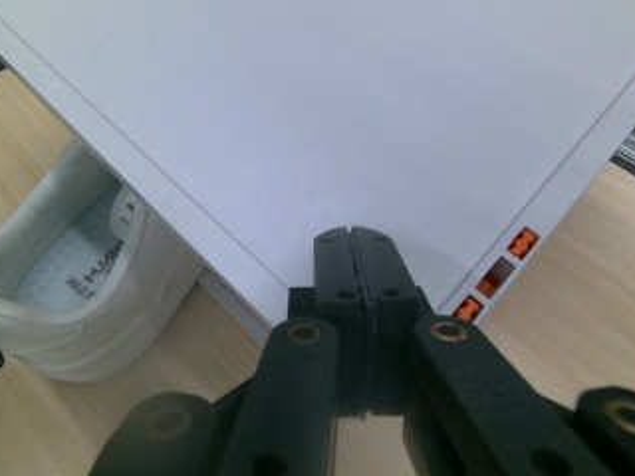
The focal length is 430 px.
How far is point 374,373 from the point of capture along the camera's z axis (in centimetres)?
7.8

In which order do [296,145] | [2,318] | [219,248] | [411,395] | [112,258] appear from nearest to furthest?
[411,395] → [219,248] → [296,145] → [2,318] → [112,258]

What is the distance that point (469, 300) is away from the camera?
97 millimetres

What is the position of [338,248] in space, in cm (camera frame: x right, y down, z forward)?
(0.5, 0.2, 9.4)

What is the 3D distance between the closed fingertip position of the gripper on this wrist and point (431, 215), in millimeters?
32

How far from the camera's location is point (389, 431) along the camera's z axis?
252mm

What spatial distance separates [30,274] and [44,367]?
5.5 centimetres

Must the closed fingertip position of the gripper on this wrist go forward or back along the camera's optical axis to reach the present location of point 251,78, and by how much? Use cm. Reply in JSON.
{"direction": "forward", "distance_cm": 2.6}

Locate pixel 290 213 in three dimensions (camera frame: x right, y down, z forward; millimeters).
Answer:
(-7, -6, 108)

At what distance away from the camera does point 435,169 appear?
0.133 m

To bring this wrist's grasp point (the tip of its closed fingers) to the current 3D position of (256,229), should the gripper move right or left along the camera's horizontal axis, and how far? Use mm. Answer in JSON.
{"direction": "left", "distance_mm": 22}

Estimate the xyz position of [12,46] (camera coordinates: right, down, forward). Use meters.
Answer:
(-0.109, -0.068, 0.151)

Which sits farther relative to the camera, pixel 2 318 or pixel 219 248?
pixel 2 318

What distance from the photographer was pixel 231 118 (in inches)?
5.05

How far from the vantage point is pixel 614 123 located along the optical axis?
136 mm

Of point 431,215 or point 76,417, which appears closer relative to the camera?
point 431,215

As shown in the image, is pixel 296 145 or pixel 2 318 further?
pixel 2 318

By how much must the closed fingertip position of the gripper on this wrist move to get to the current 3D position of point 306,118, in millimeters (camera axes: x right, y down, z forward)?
(-10, -42, 16)

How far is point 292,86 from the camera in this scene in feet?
0.447

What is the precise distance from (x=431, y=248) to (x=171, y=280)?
7.30 inches

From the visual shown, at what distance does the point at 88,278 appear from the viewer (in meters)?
0.249

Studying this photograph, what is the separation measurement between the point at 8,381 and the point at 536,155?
320 mm

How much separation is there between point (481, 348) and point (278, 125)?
0.086 meters

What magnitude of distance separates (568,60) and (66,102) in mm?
167

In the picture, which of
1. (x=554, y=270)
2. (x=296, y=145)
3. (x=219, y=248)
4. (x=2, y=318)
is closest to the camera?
(x=219, y=248)

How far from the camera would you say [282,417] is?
0.053 meters

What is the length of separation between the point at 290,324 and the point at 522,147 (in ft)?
0.333
